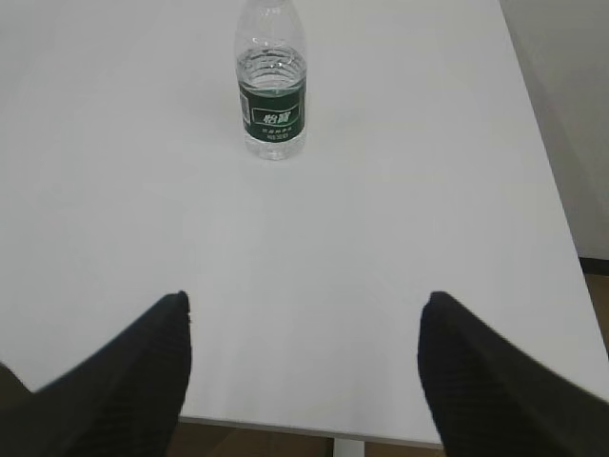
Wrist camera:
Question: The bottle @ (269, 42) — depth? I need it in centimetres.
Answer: 37.6 cm

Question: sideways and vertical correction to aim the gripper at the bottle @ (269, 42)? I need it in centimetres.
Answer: Left 2.0 cm; up 4.1 cm

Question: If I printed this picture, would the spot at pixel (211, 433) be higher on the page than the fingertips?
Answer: No

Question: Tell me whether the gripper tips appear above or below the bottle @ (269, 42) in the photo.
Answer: Below

